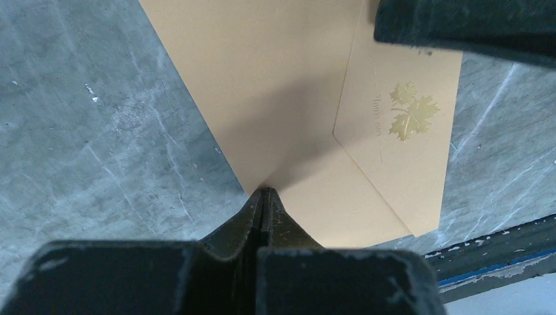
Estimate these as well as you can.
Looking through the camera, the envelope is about 0.109m away.
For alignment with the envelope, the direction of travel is right.
